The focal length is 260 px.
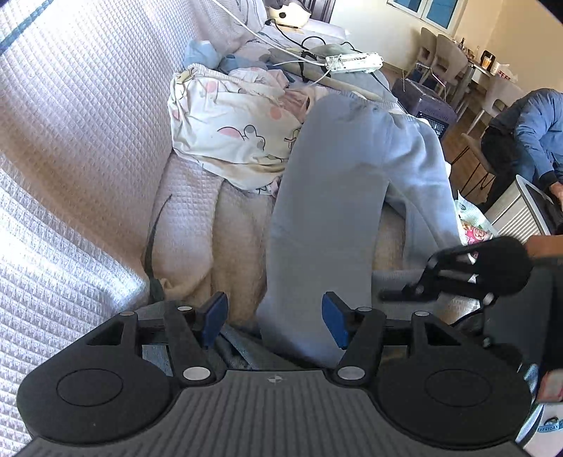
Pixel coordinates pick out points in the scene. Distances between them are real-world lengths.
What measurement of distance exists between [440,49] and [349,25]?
49.16 inches

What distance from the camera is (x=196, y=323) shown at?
0.318ft

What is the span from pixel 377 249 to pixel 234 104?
30.0 centimetres

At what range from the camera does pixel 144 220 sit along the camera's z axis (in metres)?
0.269

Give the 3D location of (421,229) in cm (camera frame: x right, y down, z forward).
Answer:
(21.7, -0.9, 34.1)

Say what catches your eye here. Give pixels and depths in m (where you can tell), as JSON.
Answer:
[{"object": "blue jacket", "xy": [538, 130]}, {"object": "white power strip", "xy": [354, 62], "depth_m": 0.593}, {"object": "cream mouse-print garment", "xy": [239, 130], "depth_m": 0.368}, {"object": "quilted sofa", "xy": [88, 123], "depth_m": 0.193}]

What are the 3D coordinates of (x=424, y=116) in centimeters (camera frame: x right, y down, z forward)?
(63.4, -49.9, 88.6)

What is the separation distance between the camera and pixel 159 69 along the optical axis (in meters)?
0.294

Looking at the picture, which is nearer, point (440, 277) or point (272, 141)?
point (440, 277)

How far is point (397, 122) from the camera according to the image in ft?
1.489

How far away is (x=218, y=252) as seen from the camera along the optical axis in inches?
12.53

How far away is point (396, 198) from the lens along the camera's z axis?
37.1 cm

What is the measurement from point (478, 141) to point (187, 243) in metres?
1.500

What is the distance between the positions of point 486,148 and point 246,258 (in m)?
1.307

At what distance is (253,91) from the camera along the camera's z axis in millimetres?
376

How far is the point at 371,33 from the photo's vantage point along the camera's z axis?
2444 mm

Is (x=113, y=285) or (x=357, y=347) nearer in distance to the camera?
(x=357, y=347)

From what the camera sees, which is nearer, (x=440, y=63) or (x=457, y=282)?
(x=457, y=282)
